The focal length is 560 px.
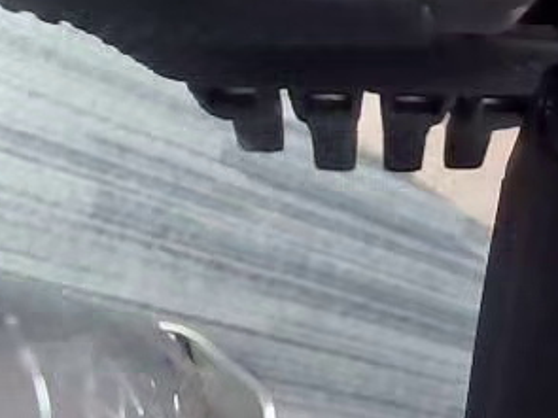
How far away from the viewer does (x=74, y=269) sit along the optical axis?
46.5cm

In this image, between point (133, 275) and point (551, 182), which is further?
point (133, 275)

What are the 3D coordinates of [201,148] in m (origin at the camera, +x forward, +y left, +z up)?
(0.520, 0.062, 0.051)

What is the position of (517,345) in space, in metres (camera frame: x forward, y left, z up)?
(0.052, -0.023, -0.014)

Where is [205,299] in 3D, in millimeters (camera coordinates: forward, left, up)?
(481, 57, -74)

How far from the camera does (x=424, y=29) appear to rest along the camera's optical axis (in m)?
0.06

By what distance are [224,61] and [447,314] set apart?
48.7 centimetres

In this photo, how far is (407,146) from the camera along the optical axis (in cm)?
13.6

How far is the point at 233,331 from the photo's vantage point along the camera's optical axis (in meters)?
0.48

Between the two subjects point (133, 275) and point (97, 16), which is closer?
point (97, 16)

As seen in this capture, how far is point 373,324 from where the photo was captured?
1.678ft

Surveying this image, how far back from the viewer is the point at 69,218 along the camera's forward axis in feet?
1.56

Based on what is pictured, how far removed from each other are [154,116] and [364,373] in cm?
28.2

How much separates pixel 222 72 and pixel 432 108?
43 millimetres

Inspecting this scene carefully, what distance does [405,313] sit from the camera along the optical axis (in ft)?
1.71

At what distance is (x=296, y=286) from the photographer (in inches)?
19.81

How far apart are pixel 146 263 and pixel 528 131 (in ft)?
1.46

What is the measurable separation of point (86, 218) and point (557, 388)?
1.519 ft

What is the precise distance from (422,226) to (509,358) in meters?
0.52

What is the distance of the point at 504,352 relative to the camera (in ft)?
0.18
